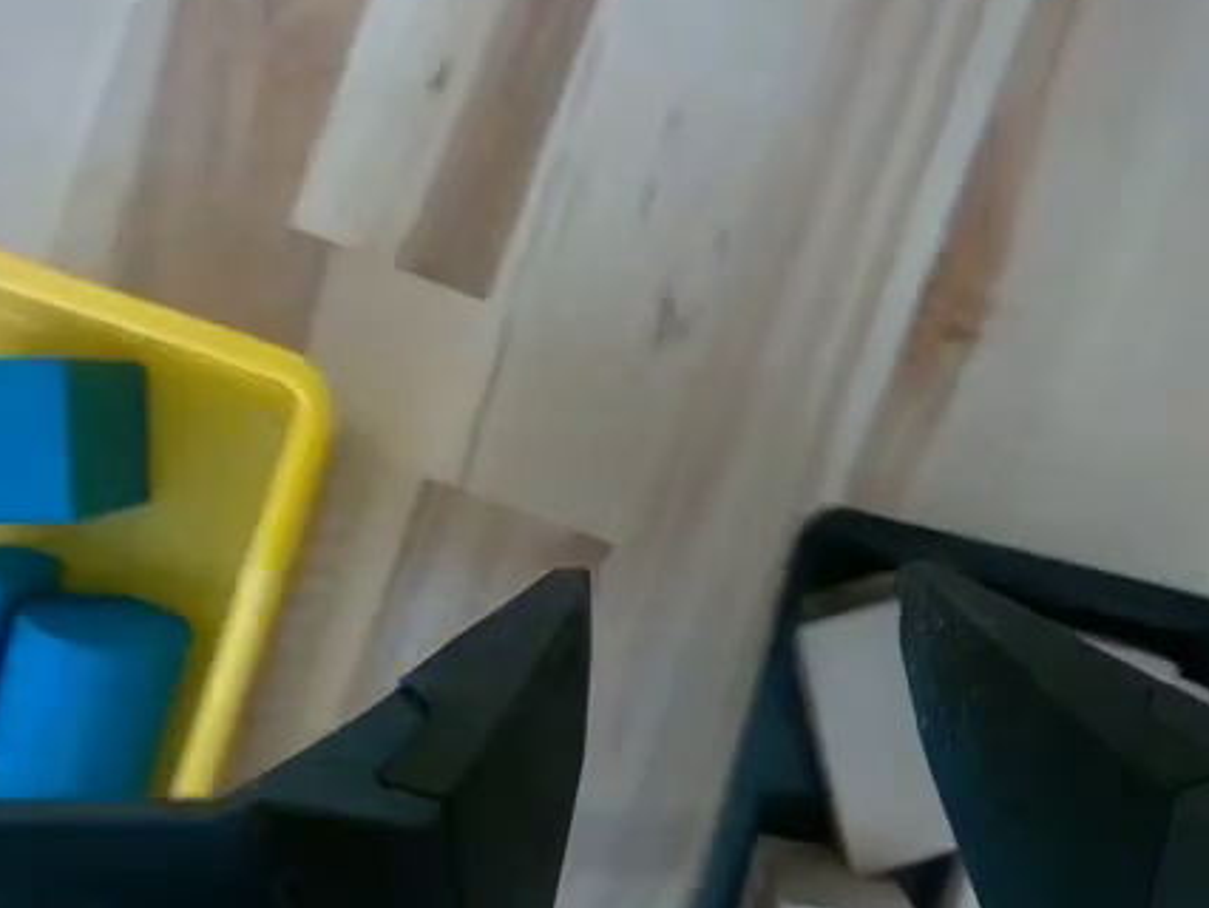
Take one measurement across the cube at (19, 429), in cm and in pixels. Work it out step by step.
Actual span ≈ 2.9 cm
Endpoints: (19, 358), (19, 523)
Span in the image = 523 - 358 = 165 px
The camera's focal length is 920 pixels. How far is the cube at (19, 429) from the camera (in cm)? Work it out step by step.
Depth = focal length · actual span / span in the image = 920 · 2.9 / 165 = 16.2 cm
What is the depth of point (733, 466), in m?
0.204
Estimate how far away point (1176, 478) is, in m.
0.212
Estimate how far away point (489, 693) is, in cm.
7.3
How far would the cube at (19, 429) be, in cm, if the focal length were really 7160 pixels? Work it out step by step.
Depth = focal length · actual span / span in the image = 7160 · 2.9 / 165 = 125.8 cm
